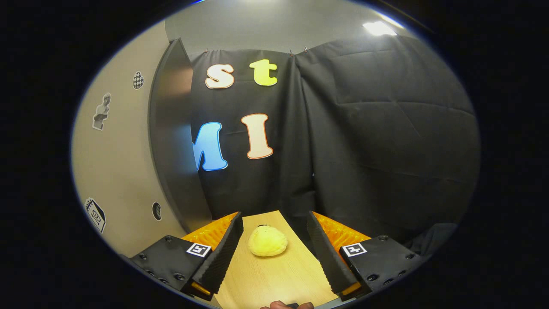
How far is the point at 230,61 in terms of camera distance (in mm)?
269

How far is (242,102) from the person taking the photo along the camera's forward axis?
0.982 feet

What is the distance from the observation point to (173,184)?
10.6cm

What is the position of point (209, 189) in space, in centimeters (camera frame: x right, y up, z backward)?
(-15.5, -8.6, -29.0)

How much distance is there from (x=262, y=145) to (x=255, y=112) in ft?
0.311

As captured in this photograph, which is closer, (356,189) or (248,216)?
(356,189)

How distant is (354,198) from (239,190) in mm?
271

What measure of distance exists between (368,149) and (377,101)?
0.109 metres

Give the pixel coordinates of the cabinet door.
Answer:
(171,141)

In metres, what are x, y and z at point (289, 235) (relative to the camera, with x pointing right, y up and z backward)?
(0.028, -0.171, -0.224)

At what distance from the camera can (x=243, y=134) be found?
1.015 ft

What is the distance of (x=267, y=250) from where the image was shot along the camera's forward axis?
164mm

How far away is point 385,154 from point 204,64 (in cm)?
47.3

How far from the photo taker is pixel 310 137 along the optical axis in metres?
0.315

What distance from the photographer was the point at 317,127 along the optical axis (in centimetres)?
29.7

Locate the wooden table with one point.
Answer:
(274, 279)

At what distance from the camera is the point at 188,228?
10.9cm

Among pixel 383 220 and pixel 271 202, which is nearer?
pixel 383 220
